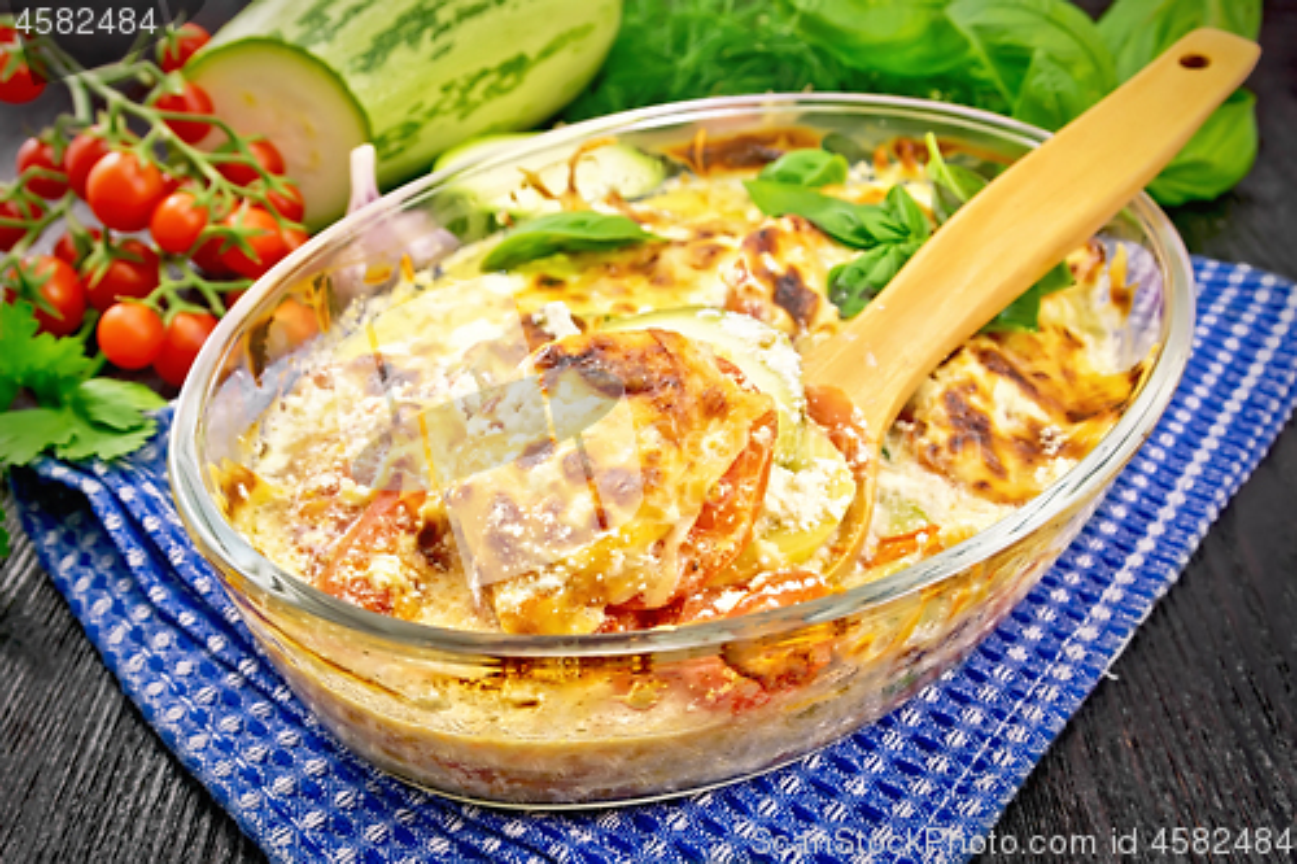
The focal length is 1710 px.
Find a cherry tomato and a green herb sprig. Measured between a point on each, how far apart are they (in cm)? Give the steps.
Cherry tomato: pixel (125, 190), depth ≈ 56.9 cm
Green herb sprig: pixel (564, 237), depth ≈ 52.5 cm
Difference across the image ≈ 14.9 cm
Depth difference = 56.9 - 52.5 = 4.4 cm
Straight-line distance = sqrt(difference across the image^2 + depth difference^2) = sqrt(14.9^2 + 4.4^2) = 15.5 cm
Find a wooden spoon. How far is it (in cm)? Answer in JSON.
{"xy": [1018, 242], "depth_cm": 48.6}
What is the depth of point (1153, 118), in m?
0.503
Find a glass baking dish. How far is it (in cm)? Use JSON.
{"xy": [667, 670], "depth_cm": 37.1}
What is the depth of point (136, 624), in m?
0.461
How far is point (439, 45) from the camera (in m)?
0.663
